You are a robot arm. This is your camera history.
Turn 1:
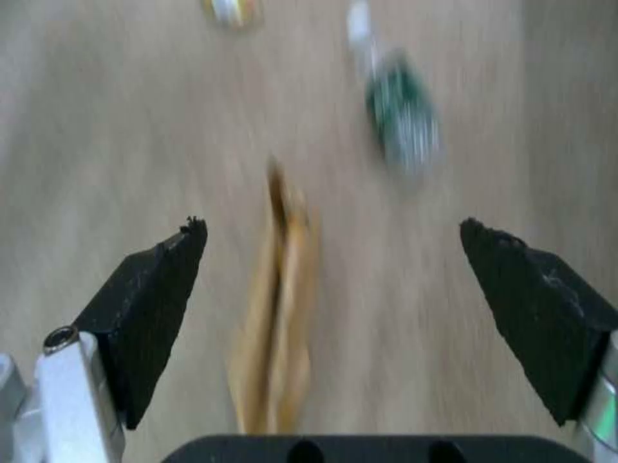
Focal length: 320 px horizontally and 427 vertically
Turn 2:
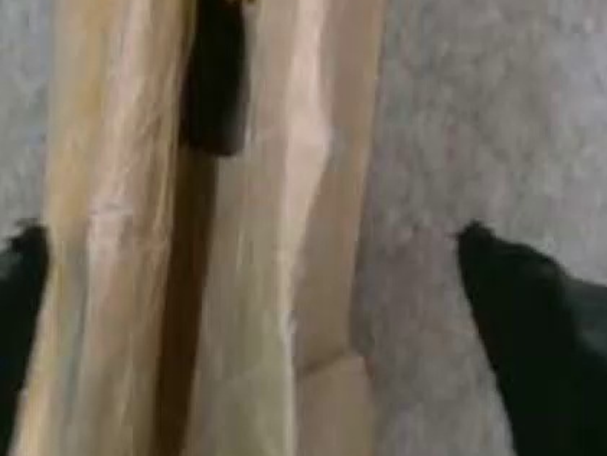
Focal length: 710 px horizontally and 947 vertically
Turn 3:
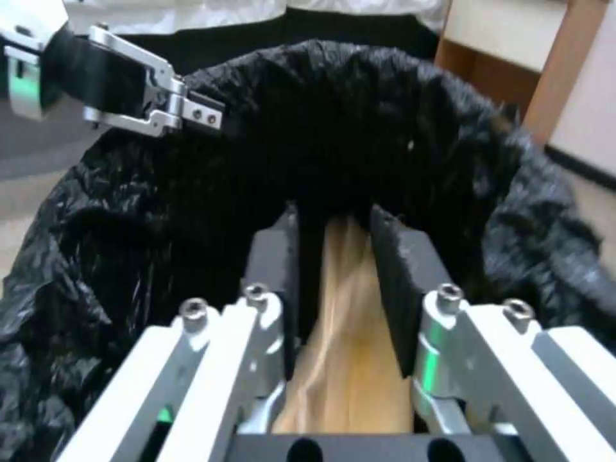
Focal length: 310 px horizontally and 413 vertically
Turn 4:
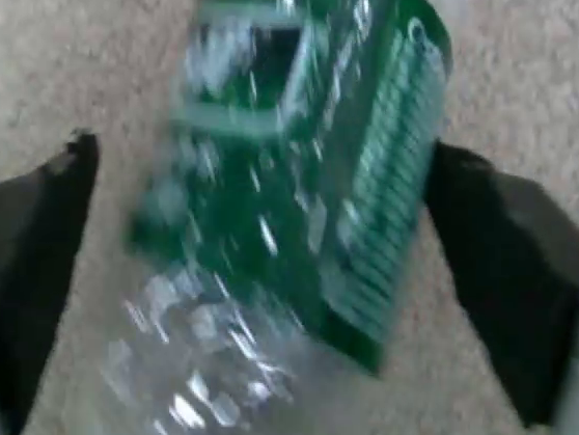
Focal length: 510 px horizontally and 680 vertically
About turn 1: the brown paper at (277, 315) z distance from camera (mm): 271
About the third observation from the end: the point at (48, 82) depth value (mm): 156
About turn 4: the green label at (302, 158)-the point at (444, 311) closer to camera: green label at (302, 158)
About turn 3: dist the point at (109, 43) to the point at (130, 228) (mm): 87
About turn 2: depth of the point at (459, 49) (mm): 157
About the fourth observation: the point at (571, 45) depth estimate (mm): 161
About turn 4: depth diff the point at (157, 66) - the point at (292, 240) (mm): 42
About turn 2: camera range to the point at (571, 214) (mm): 157
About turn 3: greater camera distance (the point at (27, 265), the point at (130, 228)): point at (130, 228)
